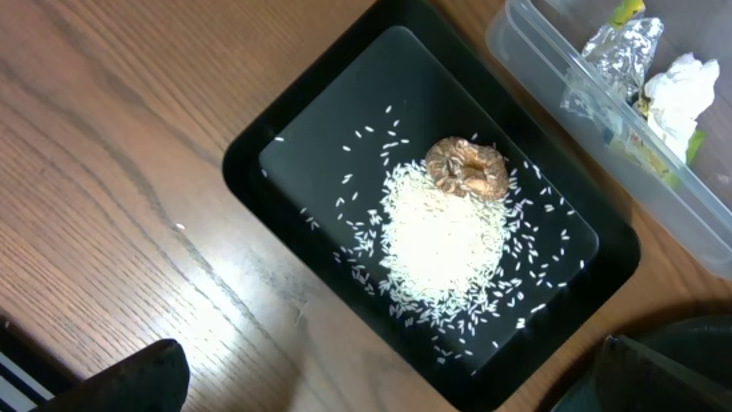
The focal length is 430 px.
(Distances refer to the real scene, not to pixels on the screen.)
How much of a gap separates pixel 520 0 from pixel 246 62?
20.1cm

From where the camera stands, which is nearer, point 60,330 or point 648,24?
point 648,24

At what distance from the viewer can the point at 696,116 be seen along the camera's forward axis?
0.316 metres

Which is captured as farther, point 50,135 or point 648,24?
point 50,135

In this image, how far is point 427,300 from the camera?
13.59 inches

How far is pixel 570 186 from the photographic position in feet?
1.096

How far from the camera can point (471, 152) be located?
1.053ft

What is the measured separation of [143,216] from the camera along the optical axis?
341mm

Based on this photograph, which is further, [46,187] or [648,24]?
[46,187]

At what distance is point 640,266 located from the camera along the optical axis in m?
0.350

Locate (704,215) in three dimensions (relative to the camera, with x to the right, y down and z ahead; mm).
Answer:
(219, 6, 264)

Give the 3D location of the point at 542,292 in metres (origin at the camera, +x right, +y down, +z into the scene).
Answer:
(0.145, 0.071, 0.347)

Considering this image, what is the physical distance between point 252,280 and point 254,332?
42mm

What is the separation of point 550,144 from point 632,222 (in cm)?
10.6

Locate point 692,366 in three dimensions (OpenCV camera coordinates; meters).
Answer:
(0.283, 0.139, 0.354)

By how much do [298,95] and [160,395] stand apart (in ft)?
0.848

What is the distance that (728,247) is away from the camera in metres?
0.279

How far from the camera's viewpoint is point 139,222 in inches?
13.42

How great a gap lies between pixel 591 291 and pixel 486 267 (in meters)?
0.086

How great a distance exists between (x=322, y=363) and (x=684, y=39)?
39.5 centimetres

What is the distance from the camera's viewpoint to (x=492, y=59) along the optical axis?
33.4 centimetres
